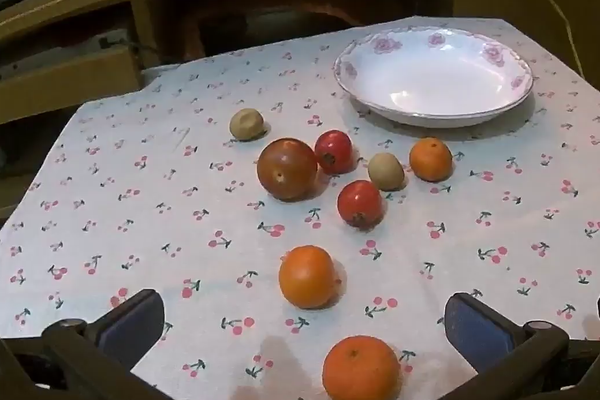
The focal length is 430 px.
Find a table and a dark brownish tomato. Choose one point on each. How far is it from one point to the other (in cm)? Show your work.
Table: at (70, 227), depth ≈ 29.9 cm
Dark brownish tomato: at (288, 168), depth ≈ 28.2 cm
Difference across the image ≈ 17.7 cm
Depth difference = 29.9 − 28.2 = 1.7 cm
Distance = √(difference across the image² + depth difference²) = √(17.7² + 1.7²) = 17.8 cm
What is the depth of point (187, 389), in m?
0.20
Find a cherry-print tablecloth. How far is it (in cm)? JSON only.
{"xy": [532, 234], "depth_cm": 24.5}
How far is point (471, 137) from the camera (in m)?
0.33
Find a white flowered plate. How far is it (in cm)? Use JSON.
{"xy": [434, 78], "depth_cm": 39.1}
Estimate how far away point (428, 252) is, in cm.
24.9
